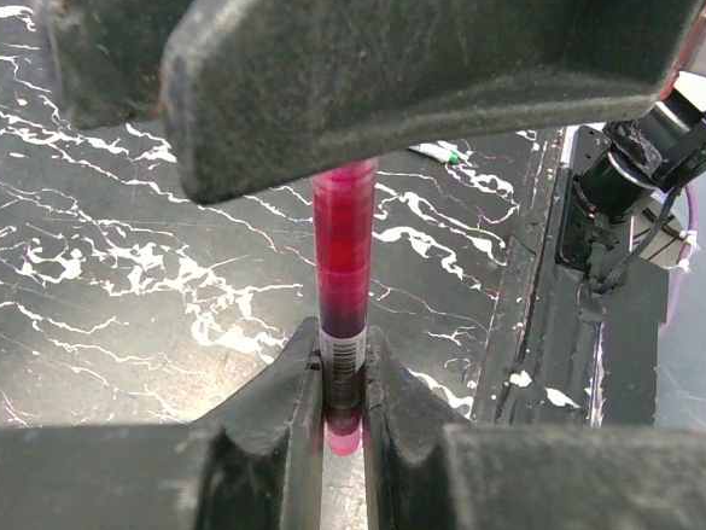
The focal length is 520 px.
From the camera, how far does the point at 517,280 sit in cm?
46.9

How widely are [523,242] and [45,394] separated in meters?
0.407

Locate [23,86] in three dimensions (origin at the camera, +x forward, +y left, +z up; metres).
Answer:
(0.454, 0.290, 0.157)

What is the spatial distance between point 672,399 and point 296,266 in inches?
13.30

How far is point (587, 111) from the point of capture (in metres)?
0.075

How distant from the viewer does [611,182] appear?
1.617 feet

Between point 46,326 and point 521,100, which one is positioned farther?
point 46,326

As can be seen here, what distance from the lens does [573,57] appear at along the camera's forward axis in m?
0.080

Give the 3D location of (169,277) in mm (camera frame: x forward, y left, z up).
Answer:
(394, 139, -9)

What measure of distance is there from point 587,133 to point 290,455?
1.989 ft

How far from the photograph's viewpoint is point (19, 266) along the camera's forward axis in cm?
37.3

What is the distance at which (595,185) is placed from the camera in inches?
19.93

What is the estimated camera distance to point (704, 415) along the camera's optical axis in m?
0.439

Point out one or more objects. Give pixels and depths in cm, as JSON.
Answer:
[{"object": "magenta pen", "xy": [344, 246], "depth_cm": 8.6}]

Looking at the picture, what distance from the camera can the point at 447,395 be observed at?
0.398m

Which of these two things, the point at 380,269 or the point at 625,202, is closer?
the point at 380,269

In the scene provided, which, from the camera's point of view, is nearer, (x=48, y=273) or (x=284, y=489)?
(x=284, y=489)

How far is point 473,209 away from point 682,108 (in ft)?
0.605
